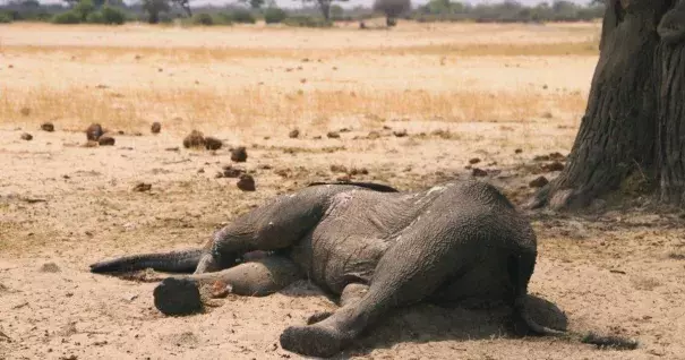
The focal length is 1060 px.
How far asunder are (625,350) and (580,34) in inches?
2214

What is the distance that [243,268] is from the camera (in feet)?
20.4

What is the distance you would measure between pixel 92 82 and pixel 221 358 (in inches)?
673

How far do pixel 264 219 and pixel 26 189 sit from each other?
447 cm

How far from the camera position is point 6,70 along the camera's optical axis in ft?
73.8

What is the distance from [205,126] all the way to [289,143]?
1.85 meters

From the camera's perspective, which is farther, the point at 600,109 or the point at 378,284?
the point at 600,109

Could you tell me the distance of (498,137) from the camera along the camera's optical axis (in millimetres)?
14281

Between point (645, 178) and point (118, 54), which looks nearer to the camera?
point (645, 178)

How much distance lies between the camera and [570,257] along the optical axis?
289 inches

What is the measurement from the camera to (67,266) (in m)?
6.94

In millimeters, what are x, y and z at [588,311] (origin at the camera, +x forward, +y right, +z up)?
(5918, 1373, -737)

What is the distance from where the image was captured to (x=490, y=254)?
5.20 m

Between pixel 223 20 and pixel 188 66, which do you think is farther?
pixel 223 20

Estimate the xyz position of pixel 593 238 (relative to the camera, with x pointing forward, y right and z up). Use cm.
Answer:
(791, 188, -44)

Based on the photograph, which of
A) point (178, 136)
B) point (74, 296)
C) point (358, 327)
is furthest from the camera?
point (178, 136)

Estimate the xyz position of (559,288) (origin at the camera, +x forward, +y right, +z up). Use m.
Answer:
(6.44, 1.32, -0.66)

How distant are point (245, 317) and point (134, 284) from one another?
108 centimetres

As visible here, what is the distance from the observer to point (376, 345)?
203 inches

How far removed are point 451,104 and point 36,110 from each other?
6.78 metres

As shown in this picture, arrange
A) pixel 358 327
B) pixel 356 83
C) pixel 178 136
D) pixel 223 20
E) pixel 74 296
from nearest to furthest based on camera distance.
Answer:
1. pixel 358 327
2. pixel 74 296
3. pixel 178 136
4. pixel 356 83
5. pixel 223 20

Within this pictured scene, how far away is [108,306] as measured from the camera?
594 centimetres

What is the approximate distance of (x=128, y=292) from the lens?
6.21 m
